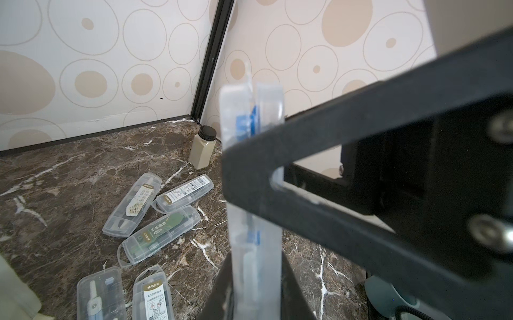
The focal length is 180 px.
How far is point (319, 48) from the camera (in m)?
0.456
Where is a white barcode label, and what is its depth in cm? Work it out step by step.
Pixel: (175, 195)
Edge pixels: (166, 199), (207, 179)
Apparent size = sqrt((207 - 166)^2 + (199 - 179)^2) = 46 px
Real size: about 10.0 cm
Distance from the camera = focal length * real size / apparent size = 180 * 10.0 / 46 = 39.1 cm
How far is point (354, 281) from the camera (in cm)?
43.9
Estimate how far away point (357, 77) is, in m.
0.438
